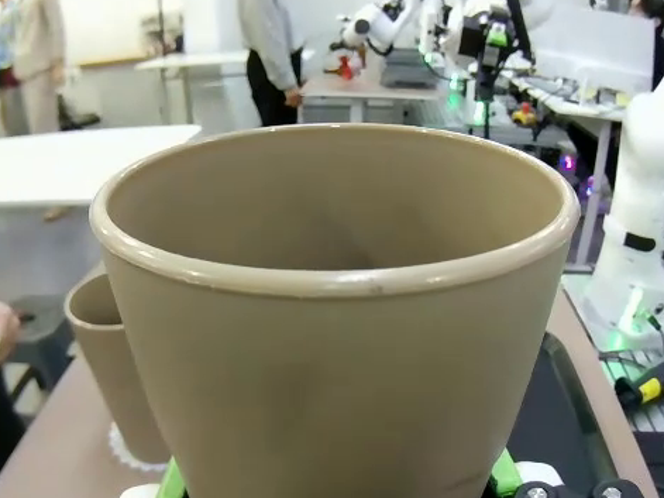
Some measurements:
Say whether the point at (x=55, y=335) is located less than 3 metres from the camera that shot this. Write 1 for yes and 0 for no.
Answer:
1
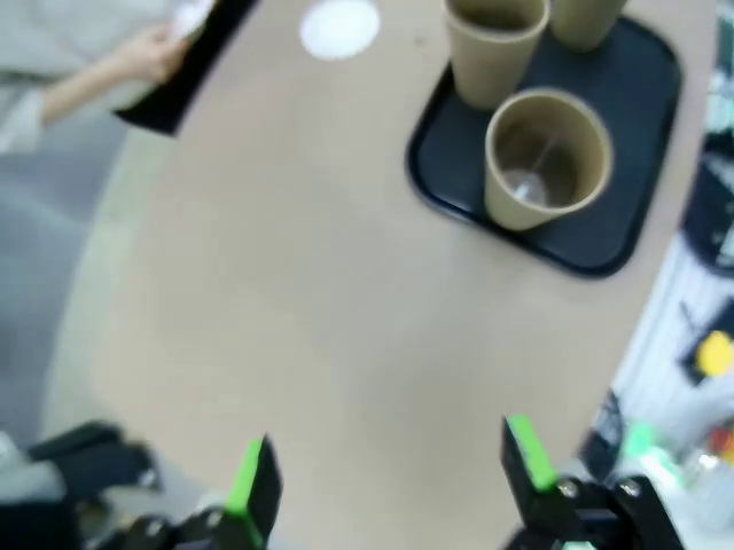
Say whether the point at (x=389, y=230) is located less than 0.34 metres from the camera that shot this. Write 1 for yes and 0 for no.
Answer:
0
